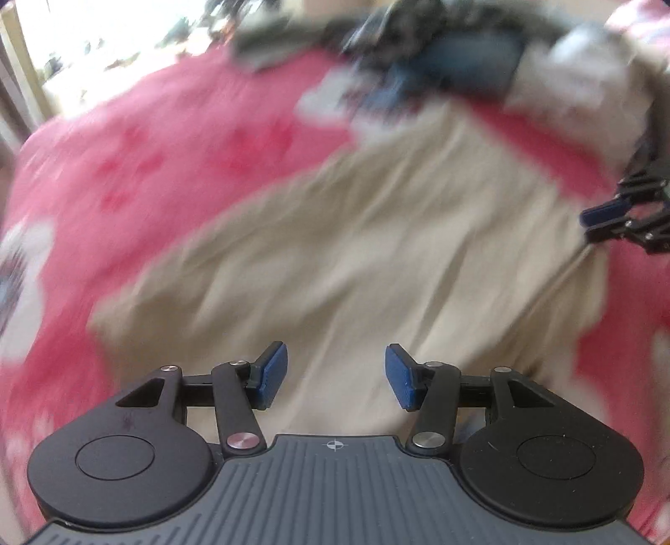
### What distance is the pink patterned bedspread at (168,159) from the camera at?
31.7 cm.

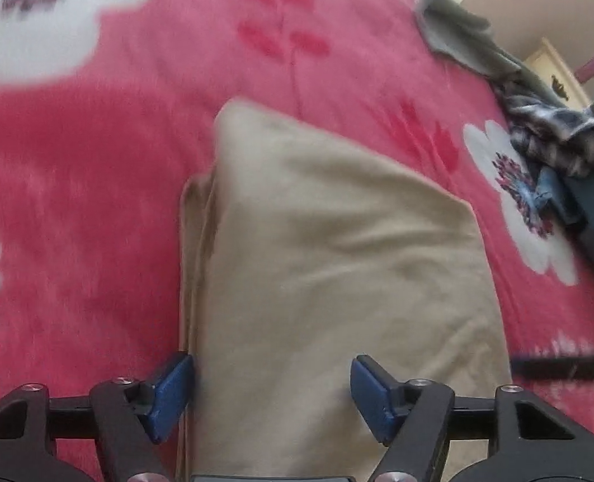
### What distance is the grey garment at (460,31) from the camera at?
61.4 cm.

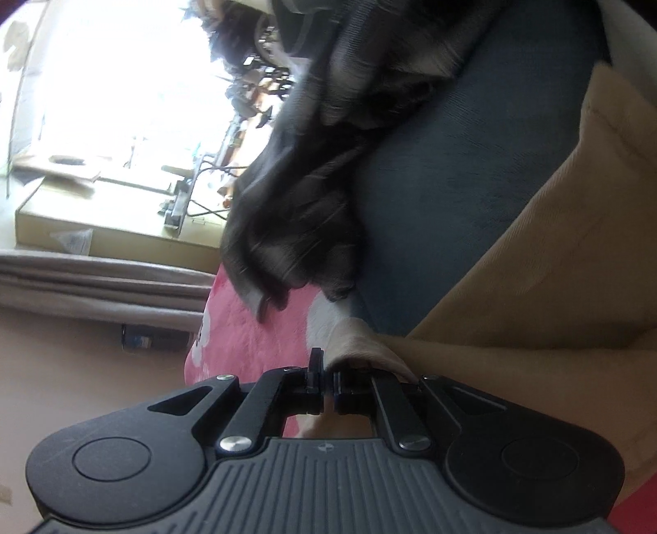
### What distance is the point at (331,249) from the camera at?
18.4 cm.

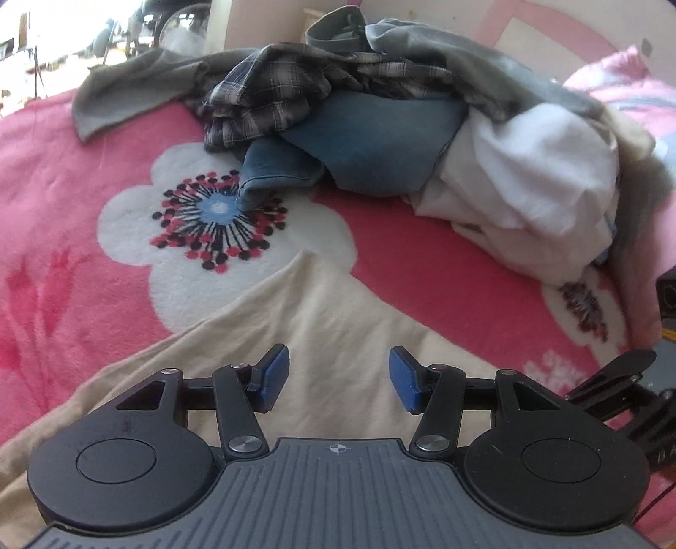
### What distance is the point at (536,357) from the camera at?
27.8 cm.

